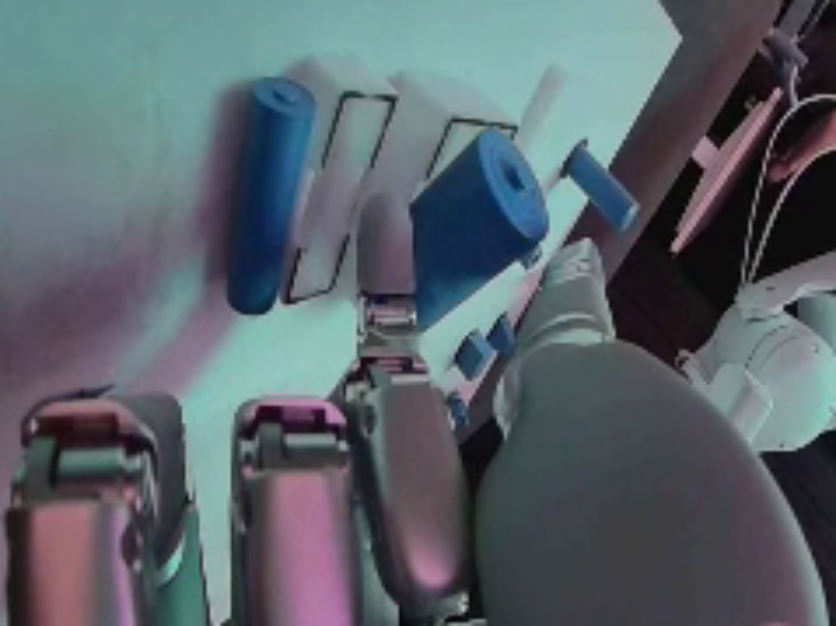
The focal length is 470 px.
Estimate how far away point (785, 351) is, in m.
0.298
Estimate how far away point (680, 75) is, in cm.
33.4
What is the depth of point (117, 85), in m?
0.069
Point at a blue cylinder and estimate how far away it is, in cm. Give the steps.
Pixel: (264, 187)
Edge pixels: (258, 311), (285, 78)
Size in the image = √((285 − 258)² + (311 − 78)²) = 235 px
Physical size ≈ 5.2 cm
Distance from the camera = focal length × physical size ÷ size in the image = 470 × 5.2 ÷ 235 = 10.4 cm
